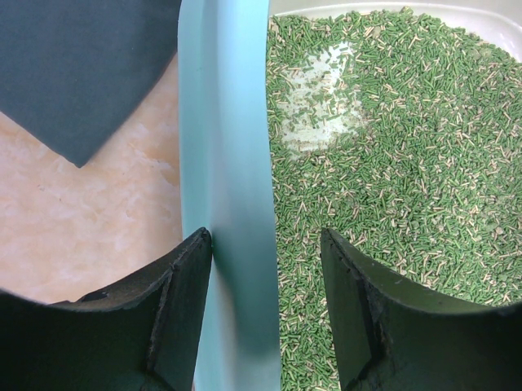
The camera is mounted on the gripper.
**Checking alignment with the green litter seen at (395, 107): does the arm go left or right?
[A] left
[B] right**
[B]

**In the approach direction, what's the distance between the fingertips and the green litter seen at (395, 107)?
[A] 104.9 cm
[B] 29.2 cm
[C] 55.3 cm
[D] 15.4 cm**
[D]

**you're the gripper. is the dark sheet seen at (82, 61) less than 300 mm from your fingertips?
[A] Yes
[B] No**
[A]

